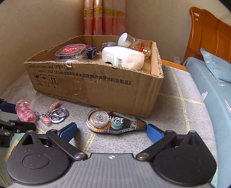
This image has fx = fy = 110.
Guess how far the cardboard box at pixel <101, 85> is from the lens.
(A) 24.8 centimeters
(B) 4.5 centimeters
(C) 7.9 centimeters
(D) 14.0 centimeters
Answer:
D
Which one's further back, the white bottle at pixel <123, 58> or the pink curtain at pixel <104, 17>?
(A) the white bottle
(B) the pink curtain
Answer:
B
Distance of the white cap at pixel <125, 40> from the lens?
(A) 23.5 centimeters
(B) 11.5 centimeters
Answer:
A
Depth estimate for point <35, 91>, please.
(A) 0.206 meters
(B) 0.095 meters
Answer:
A
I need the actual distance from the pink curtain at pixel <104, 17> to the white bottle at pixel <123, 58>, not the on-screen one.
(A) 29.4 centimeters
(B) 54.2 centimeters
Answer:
B
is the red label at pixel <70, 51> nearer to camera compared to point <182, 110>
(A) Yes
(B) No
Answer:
B
